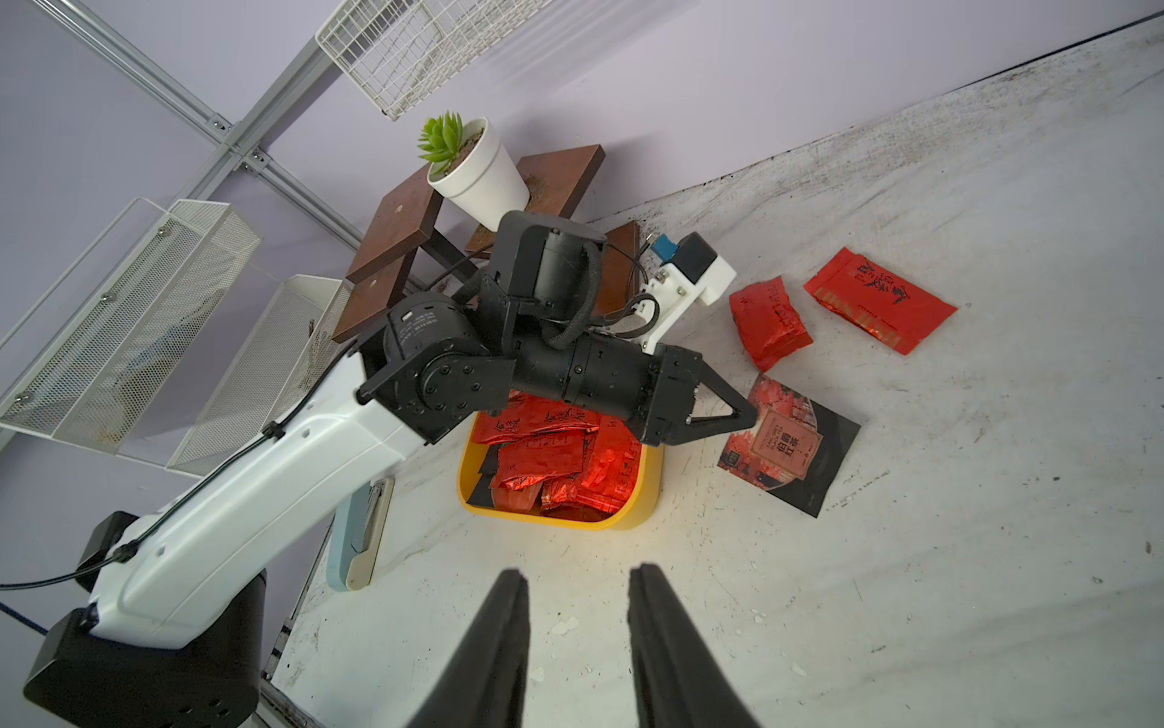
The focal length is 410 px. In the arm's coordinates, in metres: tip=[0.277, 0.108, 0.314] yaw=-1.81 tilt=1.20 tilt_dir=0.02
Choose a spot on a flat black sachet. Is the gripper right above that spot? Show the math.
Flat black sachet: pixel (790, 444)
Where the gripper would land: (802, 662)
Gap right in the picture ≈ 0.039 m, ignoring height (the point only appears left of the landing spot because of the viewpoint)
Gap up in the picture ≈ 0.132 m
Picture right, in the arm's axes = (cos(yaw), sin(yaw)) = (cos(-1.81), sin(-1.81)) = (-0.237, -0.972)
Picture up, in the arm's axes = (-sin(yaw), cos(yaw)) = (0.972, -0.237)
Move = gap right × picture right + gap up × picture up = 0.039 × (-0.237, -0.972) + 0.132 × (0.972, -0.237) = (0.119, -0.069) m
Goal = tip + move = (0.277, 0.108) + (0.119, -0.069) = (0.396, 0.039) m
Distance to move = √(0.119² + (-0.069)²) = 0.138 m
Lined up (within 0.02 m)? 0.138 ≥ 0.02, so no
